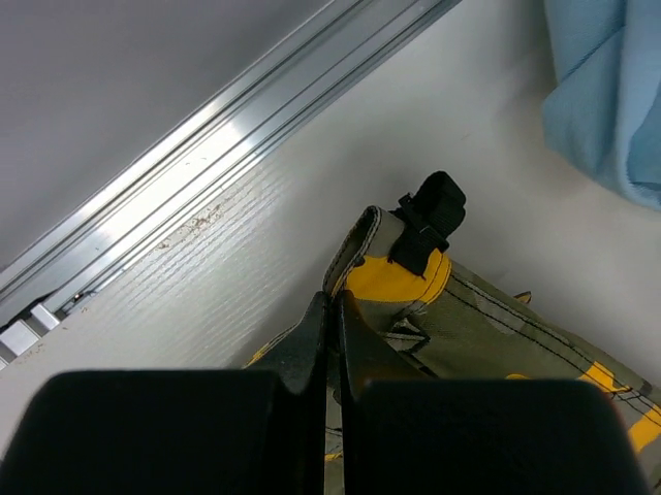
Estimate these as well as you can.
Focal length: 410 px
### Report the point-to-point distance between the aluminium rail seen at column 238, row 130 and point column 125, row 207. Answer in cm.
8.8 cm

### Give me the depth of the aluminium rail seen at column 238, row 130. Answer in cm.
25.8 cm

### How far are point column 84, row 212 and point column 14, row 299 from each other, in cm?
7.6 cm

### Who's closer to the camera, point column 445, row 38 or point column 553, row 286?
point column 445, row 38

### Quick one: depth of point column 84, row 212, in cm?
25.8 cm

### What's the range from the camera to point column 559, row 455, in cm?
3.0 cm

